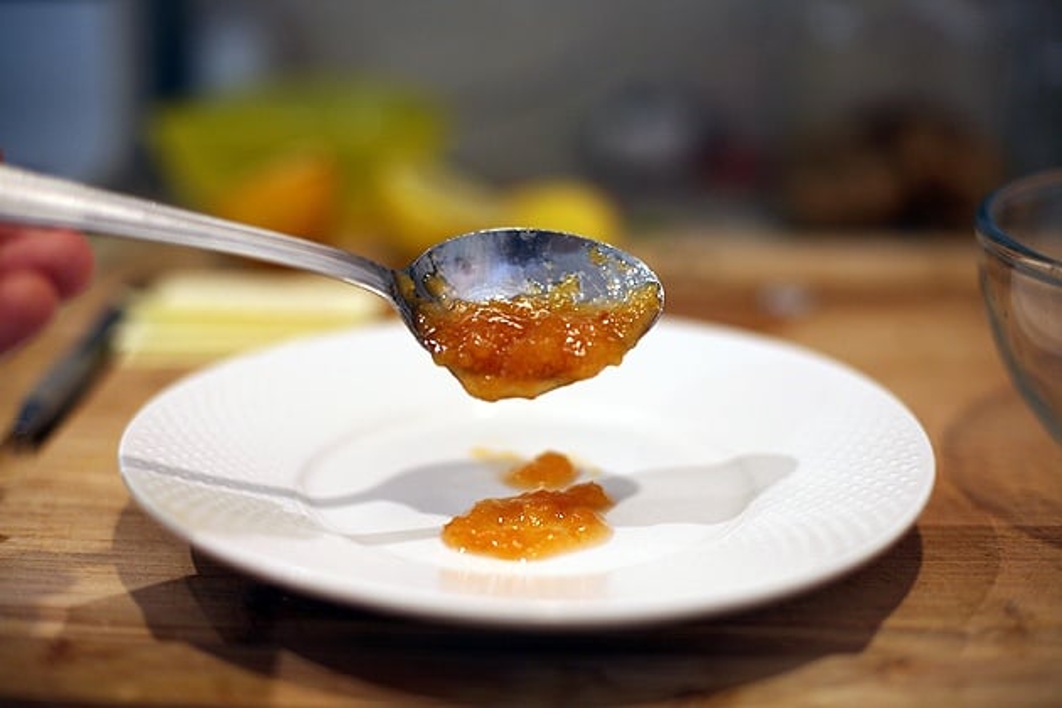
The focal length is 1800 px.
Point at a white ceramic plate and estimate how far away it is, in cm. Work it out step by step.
Position in the image: (423, 454)
Endpoints: (120, 461), (929, 481)
Span in pixels = sqrt((929 - 120)**2 + (481 - 461)**2) = 809 px
Actual span ~ 19.8 cm
Distance from the camera = focal length * actual span / span in pixels = 1800 * 19.8 / 809 = 44.1 cm
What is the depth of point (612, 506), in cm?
43.2
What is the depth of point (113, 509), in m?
0.44
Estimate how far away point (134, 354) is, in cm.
55.0
